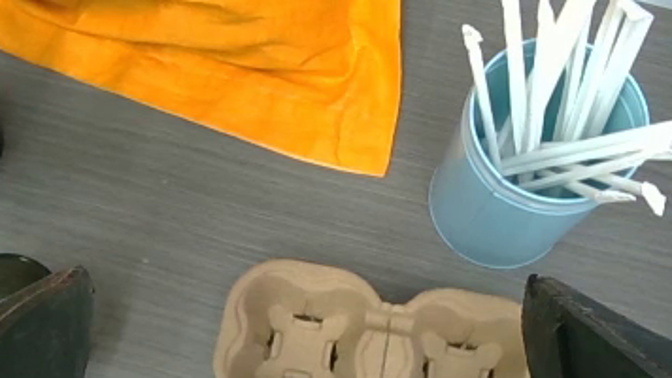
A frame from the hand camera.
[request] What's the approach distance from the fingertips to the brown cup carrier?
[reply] 6.6 inches
